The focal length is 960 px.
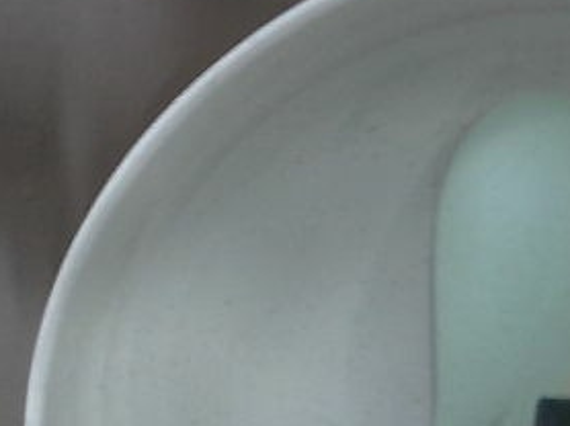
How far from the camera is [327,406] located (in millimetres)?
211

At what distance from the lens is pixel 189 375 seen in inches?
7.90

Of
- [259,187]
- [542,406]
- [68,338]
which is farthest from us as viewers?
[259,187]

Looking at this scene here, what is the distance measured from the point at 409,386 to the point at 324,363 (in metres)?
0.020

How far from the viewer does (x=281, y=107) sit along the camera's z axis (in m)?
0.187

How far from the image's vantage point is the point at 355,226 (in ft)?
0.651

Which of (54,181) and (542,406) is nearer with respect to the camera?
(542,406)

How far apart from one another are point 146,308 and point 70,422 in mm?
28

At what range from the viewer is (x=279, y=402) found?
0.209 meters

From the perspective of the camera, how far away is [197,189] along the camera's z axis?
19.0cm

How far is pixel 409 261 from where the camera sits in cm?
20.3

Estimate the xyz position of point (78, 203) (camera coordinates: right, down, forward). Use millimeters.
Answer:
(-41, -2, 187)

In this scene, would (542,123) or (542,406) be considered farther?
(542,123)

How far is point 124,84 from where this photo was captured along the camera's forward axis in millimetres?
181

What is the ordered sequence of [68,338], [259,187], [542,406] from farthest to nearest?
[259,187], [68,338], [542,406]

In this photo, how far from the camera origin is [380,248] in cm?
20.1

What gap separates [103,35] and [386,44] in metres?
0.054

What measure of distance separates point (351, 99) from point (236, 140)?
24mm

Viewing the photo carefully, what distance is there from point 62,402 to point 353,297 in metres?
0.064

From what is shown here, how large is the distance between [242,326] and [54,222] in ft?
0.148

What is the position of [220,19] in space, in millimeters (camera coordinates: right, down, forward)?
(-12, -36, 179)

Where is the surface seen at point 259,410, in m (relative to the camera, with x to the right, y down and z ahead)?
(-0.006, 0.043, 0.208)
